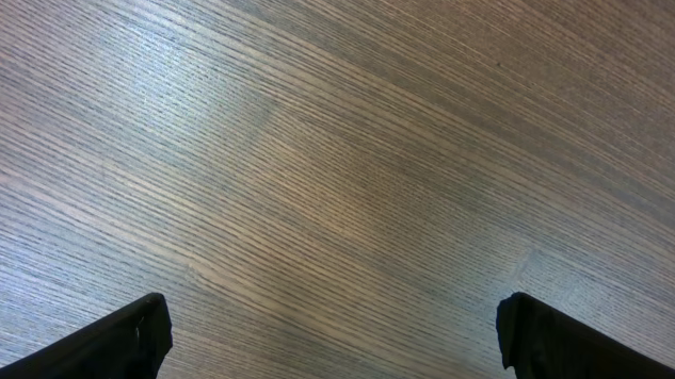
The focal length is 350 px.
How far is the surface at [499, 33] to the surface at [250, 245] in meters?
around 0.170 m

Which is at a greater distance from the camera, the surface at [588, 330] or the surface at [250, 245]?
the surface at [250, 245]

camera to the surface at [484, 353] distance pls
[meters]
around 0.200 m

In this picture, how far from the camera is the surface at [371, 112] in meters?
around 0.176 m

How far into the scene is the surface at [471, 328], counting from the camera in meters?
around 0.197 m

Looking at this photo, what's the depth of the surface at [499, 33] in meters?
around 0.179 m

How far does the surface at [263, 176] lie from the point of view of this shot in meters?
around 0.174 m

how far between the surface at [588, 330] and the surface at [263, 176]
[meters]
around 0.141 m

